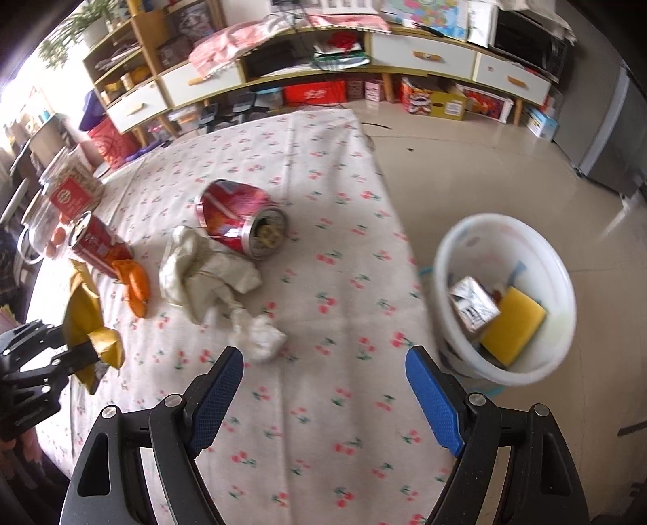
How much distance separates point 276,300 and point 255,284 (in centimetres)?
2.1

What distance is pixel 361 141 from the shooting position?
0.955 feet

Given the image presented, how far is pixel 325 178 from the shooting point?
25.6cm

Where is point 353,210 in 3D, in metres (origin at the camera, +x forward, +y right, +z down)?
(0.237, 0.028, -0.073)

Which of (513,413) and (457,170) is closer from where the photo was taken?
(513,413)

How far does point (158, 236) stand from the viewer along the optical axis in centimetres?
24.9

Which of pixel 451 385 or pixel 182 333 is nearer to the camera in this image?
pixel 451 385

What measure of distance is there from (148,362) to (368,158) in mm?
329

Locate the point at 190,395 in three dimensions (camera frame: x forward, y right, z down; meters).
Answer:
(0.073, -0.048, 0.040)

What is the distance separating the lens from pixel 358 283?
20.2 centimetres

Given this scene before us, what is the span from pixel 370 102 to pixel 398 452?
1.256 m

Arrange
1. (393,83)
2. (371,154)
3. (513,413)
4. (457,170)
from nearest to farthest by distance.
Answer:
1. (513,413)
2. (371,154)
3. (457,170)
4. (393,83)

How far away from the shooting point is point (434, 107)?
806 millimetres

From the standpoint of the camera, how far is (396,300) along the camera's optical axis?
19.4 centimetres

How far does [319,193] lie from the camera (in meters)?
0.245

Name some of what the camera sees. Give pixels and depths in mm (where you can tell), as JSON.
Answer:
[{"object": "crushed red can", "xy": [239, 218], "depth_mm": 192}, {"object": "red label", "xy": [69, 194]}, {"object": "white trash bucket", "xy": [506, 299], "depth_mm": 257}]

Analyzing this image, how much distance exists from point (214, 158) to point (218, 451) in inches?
13.91

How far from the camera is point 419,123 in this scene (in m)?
0.822
